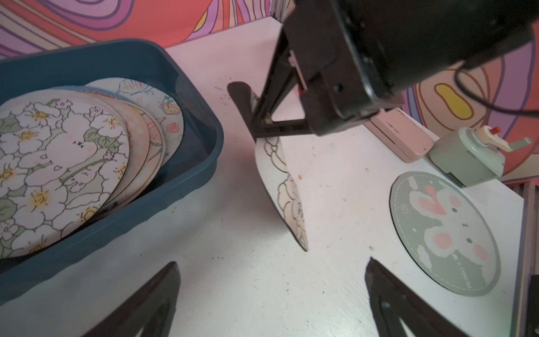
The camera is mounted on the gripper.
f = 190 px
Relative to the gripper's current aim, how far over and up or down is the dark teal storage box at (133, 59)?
left by 0.217 metres, up by 0.094 metres
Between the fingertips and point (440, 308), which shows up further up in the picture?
the fingertips
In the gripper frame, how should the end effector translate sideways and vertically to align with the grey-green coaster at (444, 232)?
right by 0.270 metres, down by 0.130 metres
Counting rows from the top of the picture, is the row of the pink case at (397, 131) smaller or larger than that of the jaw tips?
smaller
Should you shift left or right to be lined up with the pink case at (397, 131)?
right
